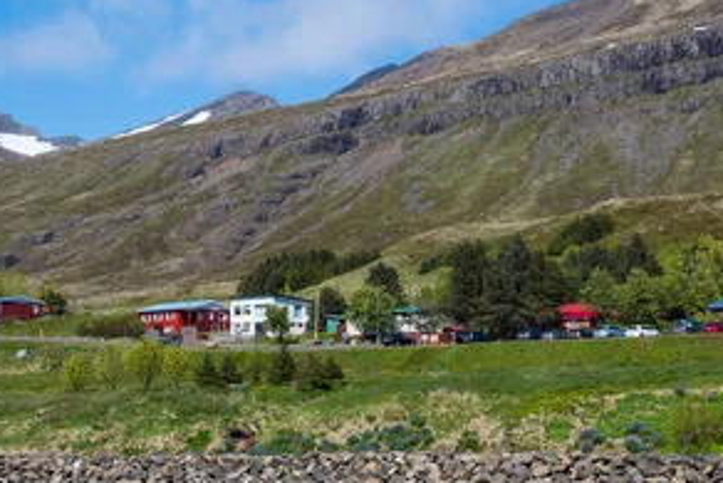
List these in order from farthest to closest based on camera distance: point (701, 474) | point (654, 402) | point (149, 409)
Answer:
point (149, 409) > point (654, 402) > point (701, 474)

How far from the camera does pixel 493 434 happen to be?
5930 cm

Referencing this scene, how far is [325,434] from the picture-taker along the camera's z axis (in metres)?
63.0

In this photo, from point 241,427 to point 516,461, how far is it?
17.9 meters

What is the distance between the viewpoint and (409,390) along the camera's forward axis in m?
68.8

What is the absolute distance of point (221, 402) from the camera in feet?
236

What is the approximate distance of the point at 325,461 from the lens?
57.6m

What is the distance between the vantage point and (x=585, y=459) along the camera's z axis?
52.3 meters

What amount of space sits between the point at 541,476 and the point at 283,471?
12228 millimetres

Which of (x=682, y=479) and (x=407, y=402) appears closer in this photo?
(x=682, y=479)

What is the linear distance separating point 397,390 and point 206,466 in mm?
13365

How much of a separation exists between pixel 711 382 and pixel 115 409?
32927mm

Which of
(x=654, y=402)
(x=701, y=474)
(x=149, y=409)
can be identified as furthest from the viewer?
(x=149, y=409)

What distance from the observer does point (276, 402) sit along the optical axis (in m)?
71.3

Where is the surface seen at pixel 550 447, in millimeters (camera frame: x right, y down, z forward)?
(8427, 9134, 56556)

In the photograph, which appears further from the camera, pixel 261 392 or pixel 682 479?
pixel 261 392

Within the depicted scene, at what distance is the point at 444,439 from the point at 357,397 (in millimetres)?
9467

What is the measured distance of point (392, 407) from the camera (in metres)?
65.3

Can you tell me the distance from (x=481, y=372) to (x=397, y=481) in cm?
2344

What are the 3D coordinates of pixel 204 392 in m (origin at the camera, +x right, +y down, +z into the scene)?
(-9.43, 9.09, 77.40)

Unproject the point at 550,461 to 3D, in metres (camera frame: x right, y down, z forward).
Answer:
(7.84, 9.11, 52.64)

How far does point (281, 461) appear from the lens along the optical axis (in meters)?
58.9

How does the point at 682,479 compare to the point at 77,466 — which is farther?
the point at 77,466
